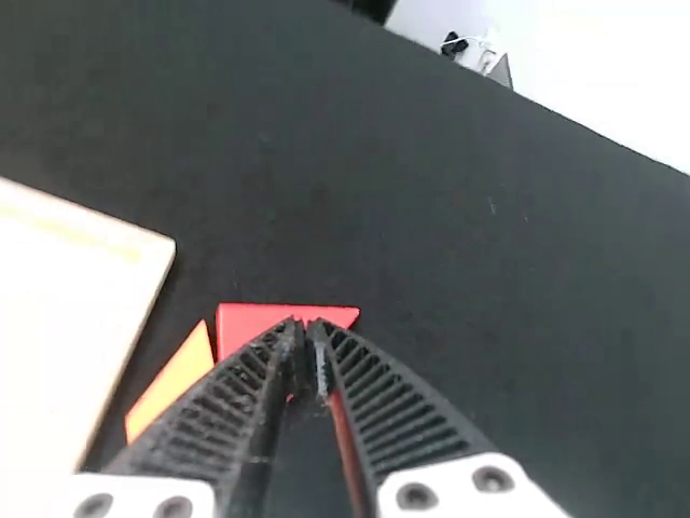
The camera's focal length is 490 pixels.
- Where along the depth axis is the point at (532, 249), counting from the camera?
- 31.7 cm
- How far do you reckon the point at (657, 264) is from the point at (490, 370)?
- 19.4 cm
- More than 20 cm between the camera and the point at (552, 236)?
- yes
- is the point at (490, 370) behind the point at (177, 342) depth-wise
- yes
- Which one is closer up, the point at (657, 264) or the point at (189, 262)?
- the point at (189, 262)
- Please report the distance between the lens and the point at (133, 287).
- 20.7 cm
